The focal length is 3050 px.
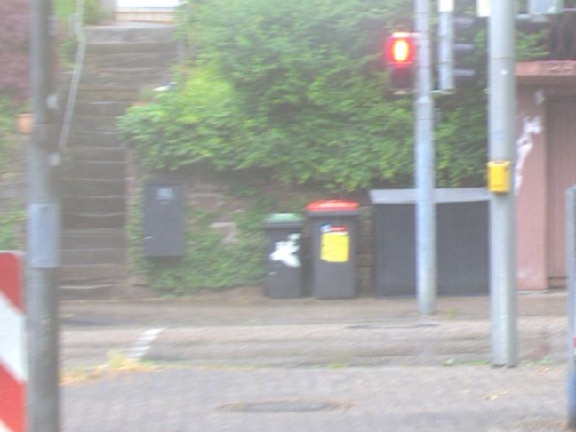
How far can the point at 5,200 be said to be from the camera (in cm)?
3362

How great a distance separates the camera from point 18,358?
1161 cm

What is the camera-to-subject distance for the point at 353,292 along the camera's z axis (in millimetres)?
11695

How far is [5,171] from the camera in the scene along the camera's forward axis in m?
33.6

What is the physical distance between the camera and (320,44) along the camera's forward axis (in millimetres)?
33496

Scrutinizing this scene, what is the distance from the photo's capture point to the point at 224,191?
3381 cm

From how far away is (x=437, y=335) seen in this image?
38.3 ft

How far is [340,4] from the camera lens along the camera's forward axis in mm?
33703
